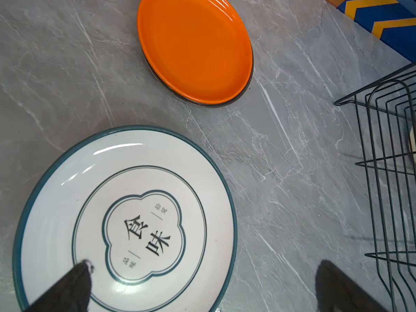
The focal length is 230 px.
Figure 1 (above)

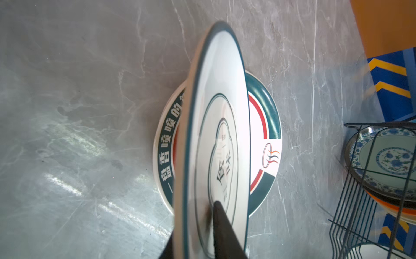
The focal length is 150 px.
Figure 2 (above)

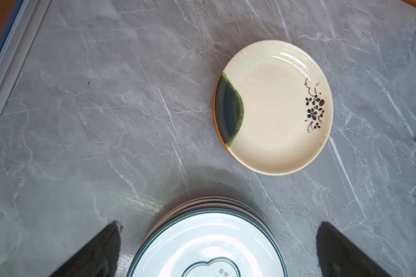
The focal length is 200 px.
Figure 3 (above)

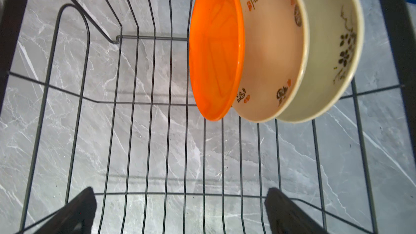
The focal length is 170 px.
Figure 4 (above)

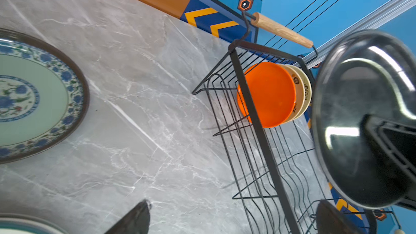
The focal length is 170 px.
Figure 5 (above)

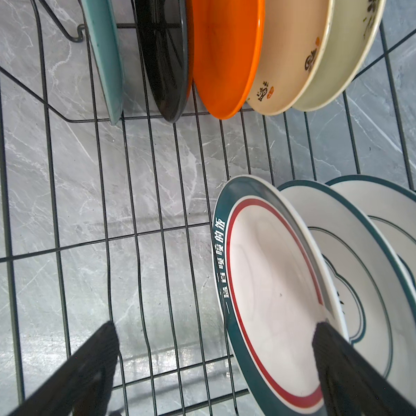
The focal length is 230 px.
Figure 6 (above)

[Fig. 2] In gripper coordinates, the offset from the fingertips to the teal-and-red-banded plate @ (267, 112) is 9.4cm right, 1.3cm up and 12.9cm forward.
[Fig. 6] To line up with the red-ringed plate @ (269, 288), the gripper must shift right.
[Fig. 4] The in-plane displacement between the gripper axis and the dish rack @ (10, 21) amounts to 12.6cm left and 8.1cm up.
